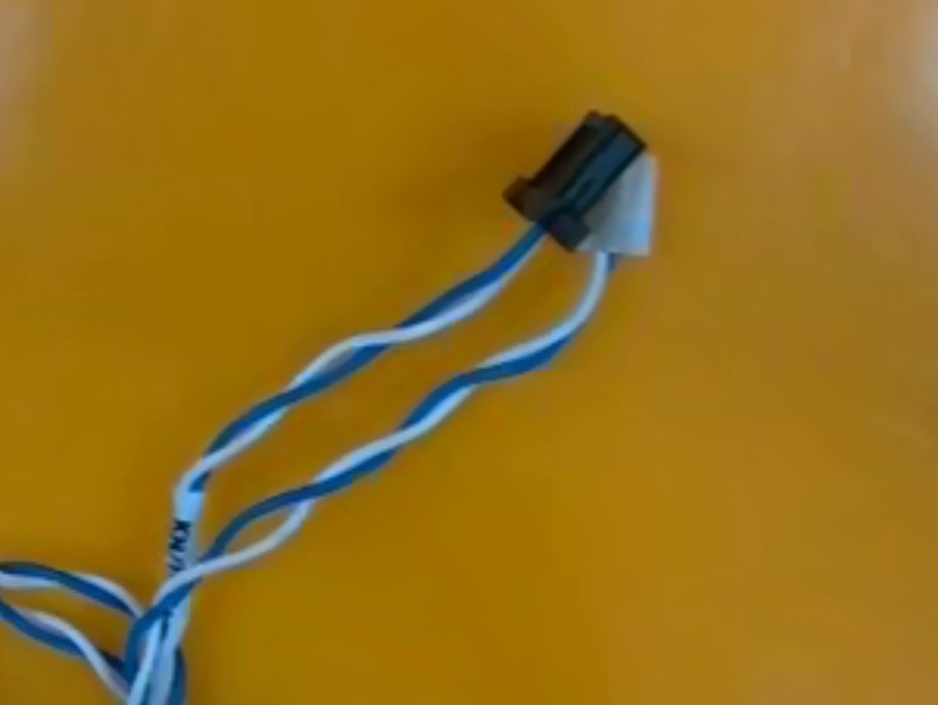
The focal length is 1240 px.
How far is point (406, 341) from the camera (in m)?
0.11
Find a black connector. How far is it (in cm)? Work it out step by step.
Position in the image: (565, 194)
Endpoints: (539, 222), (629, 132)
Apparent size = sqrt((629 - 539)**2 + (222 - 132)**2) = 127 px
Real size ~ 1.0 cm
Distance from the camera = focal length * real size / apparent size = 1240 * 1.0 / 127 = 9.8 cm
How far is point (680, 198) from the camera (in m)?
0.11
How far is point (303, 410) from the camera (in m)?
0.11
